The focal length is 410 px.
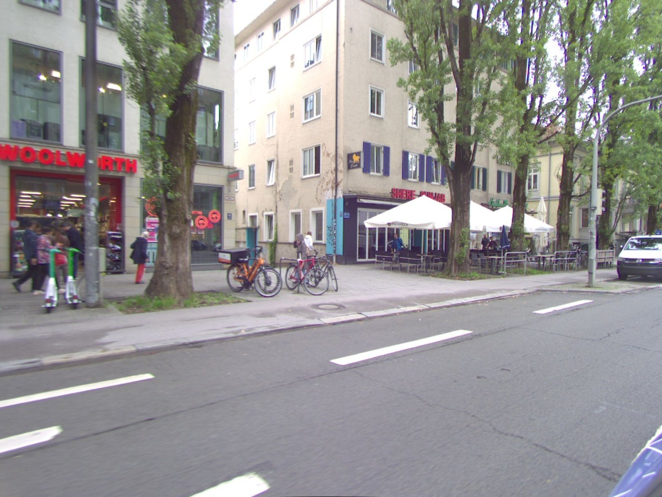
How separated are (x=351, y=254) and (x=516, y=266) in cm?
810

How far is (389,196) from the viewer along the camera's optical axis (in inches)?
871

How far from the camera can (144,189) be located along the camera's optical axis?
30.4 feet

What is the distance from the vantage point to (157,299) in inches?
352

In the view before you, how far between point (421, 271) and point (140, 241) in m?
11.3

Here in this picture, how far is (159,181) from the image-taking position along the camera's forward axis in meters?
8.89

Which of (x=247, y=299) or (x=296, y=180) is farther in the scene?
(x=296, y=180)

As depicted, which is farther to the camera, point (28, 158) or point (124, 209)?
point (124, 209)

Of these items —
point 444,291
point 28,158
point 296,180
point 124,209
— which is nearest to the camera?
point 444,291

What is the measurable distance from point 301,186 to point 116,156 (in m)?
11.3

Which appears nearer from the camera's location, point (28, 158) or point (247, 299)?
point (247, 299)

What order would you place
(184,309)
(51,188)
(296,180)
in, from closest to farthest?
(184,309) → (51,188) → (296,180)

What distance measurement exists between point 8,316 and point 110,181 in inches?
358

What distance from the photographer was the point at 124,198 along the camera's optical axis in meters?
15.0

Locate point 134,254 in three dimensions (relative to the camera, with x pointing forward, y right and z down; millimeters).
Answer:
(12374, -5931, 173)

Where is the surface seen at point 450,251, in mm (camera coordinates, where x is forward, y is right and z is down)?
(17104, 4987, 115)

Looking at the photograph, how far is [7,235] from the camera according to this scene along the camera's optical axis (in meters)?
12.9

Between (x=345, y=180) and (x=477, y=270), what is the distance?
7.84 m

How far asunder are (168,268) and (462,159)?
40.1 feet

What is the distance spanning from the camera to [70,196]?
18.8 metres

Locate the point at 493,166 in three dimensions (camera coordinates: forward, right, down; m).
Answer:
(30.06, 11.93, -5.77)

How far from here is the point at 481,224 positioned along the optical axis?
18.8m

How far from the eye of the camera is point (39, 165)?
43.8 ft
